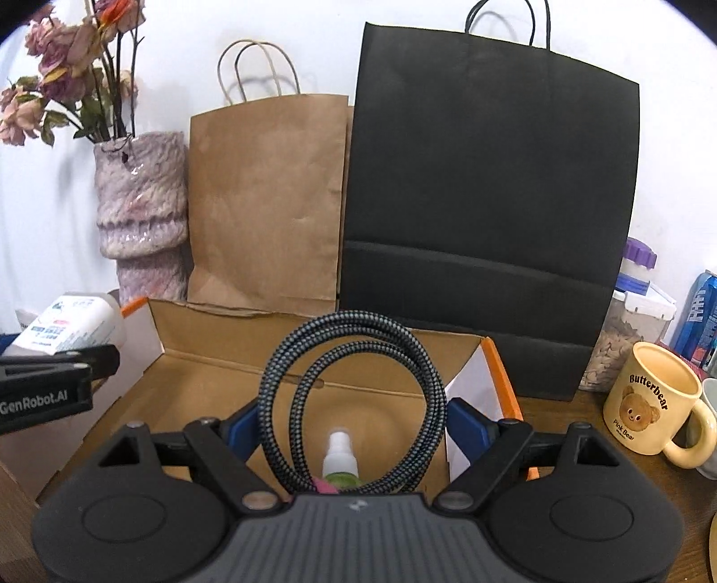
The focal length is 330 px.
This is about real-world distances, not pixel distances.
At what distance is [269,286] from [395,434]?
0.204 meters

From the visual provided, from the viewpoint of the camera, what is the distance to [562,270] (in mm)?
248

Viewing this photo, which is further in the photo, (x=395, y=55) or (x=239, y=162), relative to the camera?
(x=239, y=162)

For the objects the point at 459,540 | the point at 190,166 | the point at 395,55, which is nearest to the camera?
the point at 459,540

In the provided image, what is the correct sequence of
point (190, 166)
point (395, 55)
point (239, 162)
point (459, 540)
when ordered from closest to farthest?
point (459, 540) < point (395, 55) < point (239, 162) < point (190, 166)

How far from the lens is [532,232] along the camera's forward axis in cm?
24.3

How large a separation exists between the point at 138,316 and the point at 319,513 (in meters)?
0.313

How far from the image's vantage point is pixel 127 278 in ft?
1.149

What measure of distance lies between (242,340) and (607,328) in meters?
0.365

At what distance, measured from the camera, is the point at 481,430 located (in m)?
0.099

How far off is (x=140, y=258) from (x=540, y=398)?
0.487 m

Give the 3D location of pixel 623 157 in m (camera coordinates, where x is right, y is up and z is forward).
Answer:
(0.223, 0.141, 0.189)

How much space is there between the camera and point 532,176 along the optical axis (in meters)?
0.224

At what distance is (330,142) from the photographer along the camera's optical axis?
29.7cm

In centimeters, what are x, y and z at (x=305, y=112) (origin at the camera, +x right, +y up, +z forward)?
(-5.5, 21.2, 28.4)

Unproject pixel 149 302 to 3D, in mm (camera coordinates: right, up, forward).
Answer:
(-217, 21, 292)

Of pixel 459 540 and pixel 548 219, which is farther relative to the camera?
pixel 548 219

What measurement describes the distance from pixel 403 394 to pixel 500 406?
0.372 feet

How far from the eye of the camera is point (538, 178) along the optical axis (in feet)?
0.731

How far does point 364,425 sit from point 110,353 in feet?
0.645

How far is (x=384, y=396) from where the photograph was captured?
0.296 meters

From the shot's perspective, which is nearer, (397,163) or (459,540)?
(459,540)

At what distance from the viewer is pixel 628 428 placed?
0.752 ft
